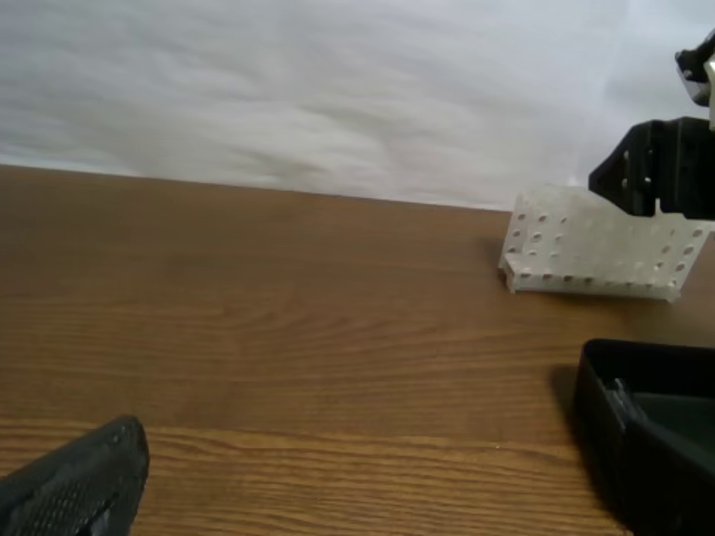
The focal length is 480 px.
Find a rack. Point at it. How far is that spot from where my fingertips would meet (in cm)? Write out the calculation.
Where the fingertips would meet: at (380, 447), depth: about 9.7 cm
Rack: at (601, 249), depth: about 46.0 cm
Ahead = object depth - fingertip depth = 46.0 - 9.7 = 36.3 cm
Right of the fingertips: about 21.1 cm
Down from the fingertips: about -5.5 cm
Distance = sqrt(ahead^2 + right^2 + down^2) = sqrt(36.3^2 + 21.1^2 + (-5.5)^2) = 42.3 cm
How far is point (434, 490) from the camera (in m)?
0.279
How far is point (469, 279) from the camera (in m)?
0.485
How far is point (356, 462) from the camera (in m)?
0.291
